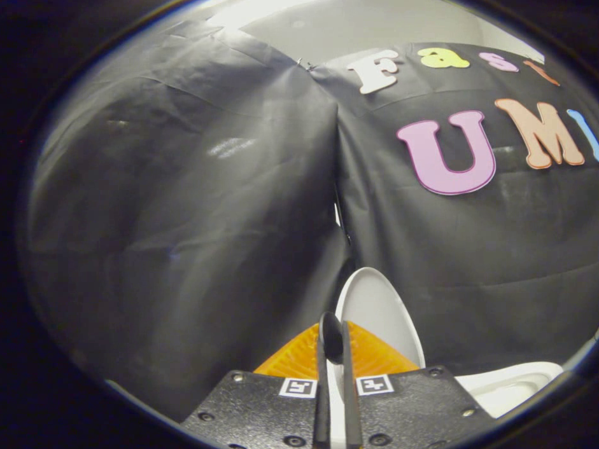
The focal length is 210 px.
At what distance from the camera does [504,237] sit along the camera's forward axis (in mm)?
292

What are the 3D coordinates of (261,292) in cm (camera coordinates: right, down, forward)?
(-7.6, 14.4, 36.1)

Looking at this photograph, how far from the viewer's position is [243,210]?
15.37 inches

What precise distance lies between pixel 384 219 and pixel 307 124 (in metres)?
0.412

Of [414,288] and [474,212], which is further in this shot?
[414,288]

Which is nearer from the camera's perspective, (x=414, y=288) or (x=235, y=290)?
(x=235, y=290)

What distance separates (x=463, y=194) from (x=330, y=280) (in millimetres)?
404

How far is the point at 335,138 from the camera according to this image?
63.6cm

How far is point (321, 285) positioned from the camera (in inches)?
17.08

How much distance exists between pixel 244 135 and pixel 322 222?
331 millimetres

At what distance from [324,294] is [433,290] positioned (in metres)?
0.268

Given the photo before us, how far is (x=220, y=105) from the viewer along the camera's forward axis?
1.536 feet

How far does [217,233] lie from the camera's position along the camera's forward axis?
35.4cm

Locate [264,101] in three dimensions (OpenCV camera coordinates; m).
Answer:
(-0.141, -0.466, 0.558)

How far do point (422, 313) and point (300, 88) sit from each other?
3.275ft

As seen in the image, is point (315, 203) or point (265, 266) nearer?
point (265, 266)

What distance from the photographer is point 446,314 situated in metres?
0.363

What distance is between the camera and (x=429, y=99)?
1.361 ft

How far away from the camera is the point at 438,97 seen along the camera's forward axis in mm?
395

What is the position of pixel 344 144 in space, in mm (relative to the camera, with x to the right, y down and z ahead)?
(137, -305, 614)
